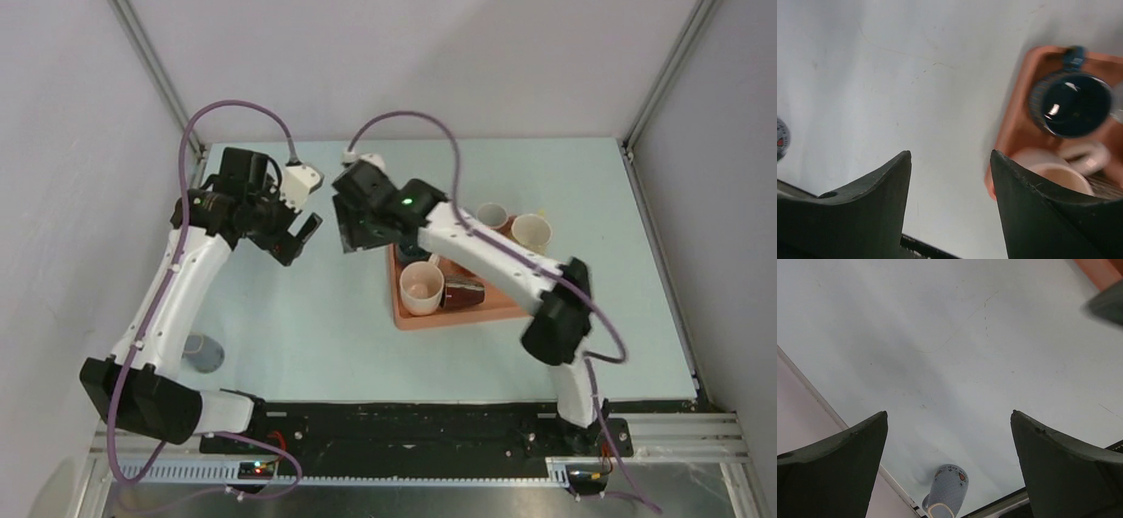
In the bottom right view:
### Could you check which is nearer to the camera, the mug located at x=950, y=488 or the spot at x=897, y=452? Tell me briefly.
the mug located at x=950, y=488

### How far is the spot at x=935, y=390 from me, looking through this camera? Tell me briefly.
Roughly 382 millimeters from the viewpoint.

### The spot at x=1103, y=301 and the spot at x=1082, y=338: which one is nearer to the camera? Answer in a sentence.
The spot at x=1103, y=301 is in front.

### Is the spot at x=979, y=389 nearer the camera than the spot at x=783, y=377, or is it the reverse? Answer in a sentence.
That's the spot at x=979, y=389.

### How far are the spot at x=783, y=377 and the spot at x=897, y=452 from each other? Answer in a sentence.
My estimate is 298 millimeters.

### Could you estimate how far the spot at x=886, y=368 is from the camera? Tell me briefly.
Looks like 391 millimeters.

